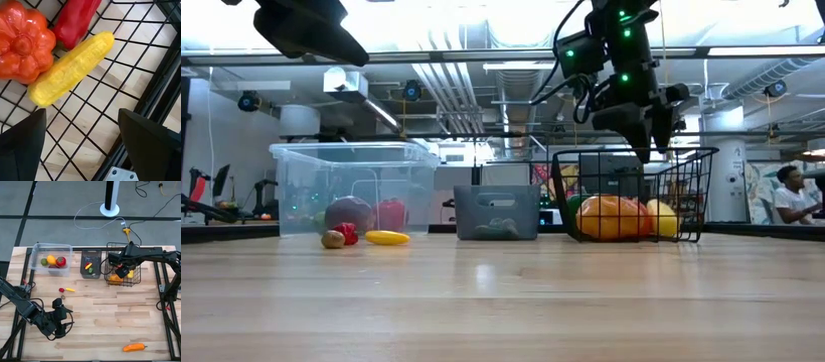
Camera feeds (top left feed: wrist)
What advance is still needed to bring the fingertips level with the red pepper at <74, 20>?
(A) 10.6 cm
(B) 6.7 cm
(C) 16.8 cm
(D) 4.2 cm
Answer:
A
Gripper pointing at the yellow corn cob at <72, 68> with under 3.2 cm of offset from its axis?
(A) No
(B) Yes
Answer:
B
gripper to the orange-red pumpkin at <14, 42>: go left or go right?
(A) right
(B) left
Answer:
B
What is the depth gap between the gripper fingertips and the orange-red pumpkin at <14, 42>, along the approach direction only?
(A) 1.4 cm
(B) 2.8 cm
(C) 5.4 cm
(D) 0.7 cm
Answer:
C
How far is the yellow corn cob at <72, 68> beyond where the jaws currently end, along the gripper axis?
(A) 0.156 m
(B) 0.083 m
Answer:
B
